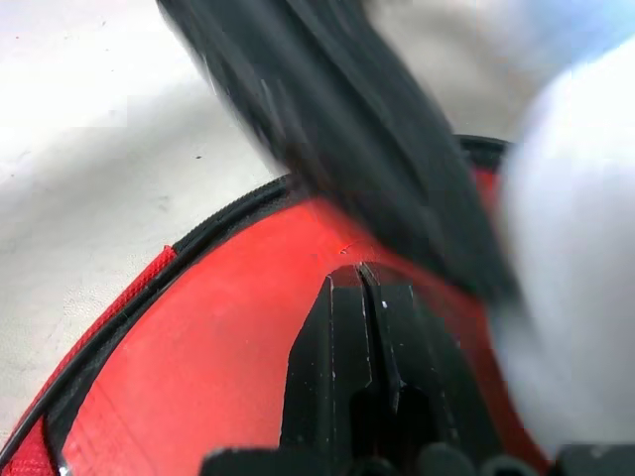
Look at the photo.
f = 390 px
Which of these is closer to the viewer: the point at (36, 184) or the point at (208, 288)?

Between the point at (36, 184) and the point at (208, 288), the one that comes first in depth is the point at (208, 288).

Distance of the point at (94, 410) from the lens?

The camera is separated from the point at (94, 410) by 9.5 cm.

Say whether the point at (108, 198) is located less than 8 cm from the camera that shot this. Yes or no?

no

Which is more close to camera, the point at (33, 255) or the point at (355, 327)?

From the camera's viewpoint, the closer of the point at (33, 255) and the point at (355, 327) is the point at (355, 327).

